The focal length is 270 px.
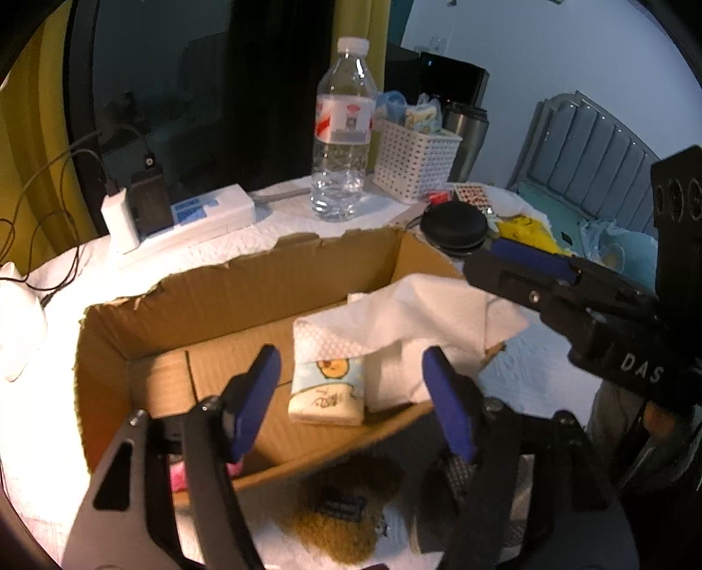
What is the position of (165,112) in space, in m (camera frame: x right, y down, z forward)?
(-0.477, -0.446, 0.469)

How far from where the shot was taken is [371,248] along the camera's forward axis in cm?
21.8

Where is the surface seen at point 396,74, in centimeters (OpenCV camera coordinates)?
(26.5, -116.5, 114.8)

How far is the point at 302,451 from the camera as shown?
0.147 meters

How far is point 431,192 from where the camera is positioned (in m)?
0.378

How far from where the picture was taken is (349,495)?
111mm

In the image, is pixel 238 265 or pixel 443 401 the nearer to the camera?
pixel 443 401

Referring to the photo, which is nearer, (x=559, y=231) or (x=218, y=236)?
(x=218, y=236)

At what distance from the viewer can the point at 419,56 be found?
1.151 metres

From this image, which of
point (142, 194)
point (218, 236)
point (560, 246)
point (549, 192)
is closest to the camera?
point (142, 194)

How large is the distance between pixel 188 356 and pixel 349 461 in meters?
0.141

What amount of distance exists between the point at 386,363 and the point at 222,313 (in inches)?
4.79

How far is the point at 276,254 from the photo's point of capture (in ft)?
0.579

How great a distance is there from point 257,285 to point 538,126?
209.5 cm

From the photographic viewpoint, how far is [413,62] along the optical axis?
1.166 meters

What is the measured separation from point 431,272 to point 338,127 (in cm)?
17.3

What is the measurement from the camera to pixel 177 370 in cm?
16.5
